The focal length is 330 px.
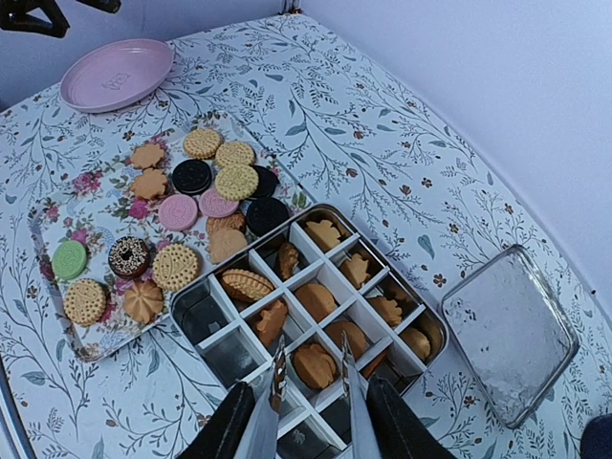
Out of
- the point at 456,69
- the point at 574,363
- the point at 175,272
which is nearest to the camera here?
the point at 175,272

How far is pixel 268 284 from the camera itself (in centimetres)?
27.0

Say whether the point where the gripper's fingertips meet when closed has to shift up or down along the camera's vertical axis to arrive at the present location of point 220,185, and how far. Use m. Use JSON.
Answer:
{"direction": "up", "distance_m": 0.098}

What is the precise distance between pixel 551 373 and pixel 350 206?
34.3 centimetres

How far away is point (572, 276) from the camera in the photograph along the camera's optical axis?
1.274ft

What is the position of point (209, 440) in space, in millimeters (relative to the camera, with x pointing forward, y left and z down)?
(61, 22, 48)

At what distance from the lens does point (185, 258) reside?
30.2cm

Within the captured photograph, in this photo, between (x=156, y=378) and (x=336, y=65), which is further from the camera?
(x=336, y=65)

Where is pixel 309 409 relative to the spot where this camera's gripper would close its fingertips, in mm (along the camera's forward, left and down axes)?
(125, 0, 84)

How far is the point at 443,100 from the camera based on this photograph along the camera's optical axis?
1.681 feet

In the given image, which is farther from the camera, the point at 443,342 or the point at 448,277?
the point at 448,277

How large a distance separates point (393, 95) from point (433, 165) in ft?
0.527

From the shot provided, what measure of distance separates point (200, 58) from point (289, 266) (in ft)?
1.388

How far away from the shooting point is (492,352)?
313mm

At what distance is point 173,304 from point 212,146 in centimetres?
20.8

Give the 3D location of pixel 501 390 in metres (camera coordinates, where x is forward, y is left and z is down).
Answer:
(0.290, -0.219, 0.184)

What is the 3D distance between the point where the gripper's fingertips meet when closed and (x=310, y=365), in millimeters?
164

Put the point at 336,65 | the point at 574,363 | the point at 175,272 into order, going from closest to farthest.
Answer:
the point at 175,272 → the point at 574,363 → the point at 336,65

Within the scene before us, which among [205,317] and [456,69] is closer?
[205,317]

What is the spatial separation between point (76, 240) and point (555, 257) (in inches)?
25.45

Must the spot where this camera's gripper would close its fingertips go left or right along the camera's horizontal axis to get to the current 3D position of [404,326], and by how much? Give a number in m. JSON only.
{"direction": "right", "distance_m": 0.082}

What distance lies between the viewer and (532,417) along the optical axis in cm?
27.6

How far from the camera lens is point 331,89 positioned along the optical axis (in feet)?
1.623

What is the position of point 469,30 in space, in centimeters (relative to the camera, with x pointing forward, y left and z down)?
(40.2, -25.5, -30.8)

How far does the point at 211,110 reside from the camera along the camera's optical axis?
431 millimetres

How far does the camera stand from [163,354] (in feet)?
0.874

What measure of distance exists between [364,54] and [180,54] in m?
0.353
